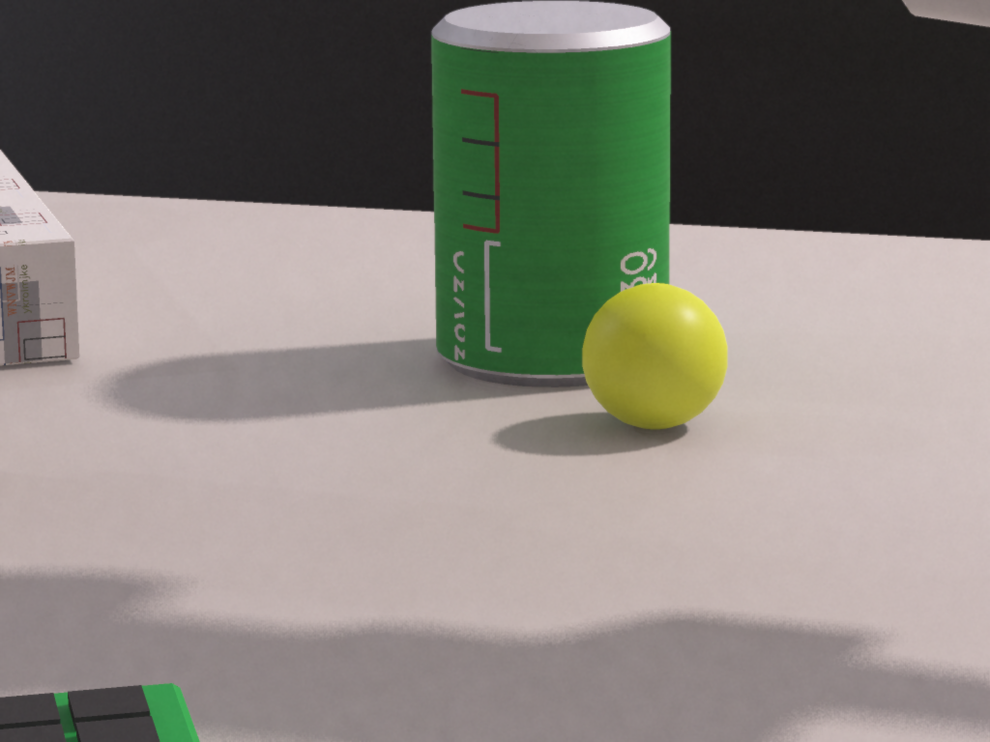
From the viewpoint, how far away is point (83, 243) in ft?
3.91

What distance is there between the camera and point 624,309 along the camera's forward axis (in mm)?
931

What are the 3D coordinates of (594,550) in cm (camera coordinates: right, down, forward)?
(2.6, 4.7, 83.9)

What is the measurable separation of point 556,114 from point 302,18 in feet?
2.07

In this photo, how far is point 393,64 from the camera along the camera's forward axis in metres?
1.57

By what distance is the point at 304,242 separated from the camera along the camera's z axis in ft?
3.91

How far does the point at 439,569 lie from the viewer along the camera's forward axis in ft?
2.71

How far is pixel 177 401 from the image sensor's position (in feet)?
3.22

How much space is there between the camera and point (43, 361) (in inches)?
40.28

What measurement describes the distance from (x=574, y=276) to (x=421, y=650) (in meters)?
0.24

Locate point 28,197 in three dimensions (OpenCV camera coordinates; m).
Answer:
(-0.156, -0.058, 1.076)

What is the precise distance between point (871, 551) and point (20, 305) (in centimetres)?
31.3

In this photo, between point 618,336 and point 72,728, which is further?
point 618,336

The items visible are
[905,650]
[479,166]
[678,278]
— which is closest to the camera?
[905,650]

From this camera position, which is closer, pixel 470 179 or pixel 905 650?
pixel 905 650

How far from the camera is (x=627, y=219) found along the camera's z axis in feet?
3.23

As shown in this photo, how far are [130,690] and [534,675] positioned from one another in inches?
4.07

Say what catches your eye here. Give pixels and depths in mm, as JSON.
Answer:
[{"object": "can", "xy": [545, 179], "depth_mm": 972}]
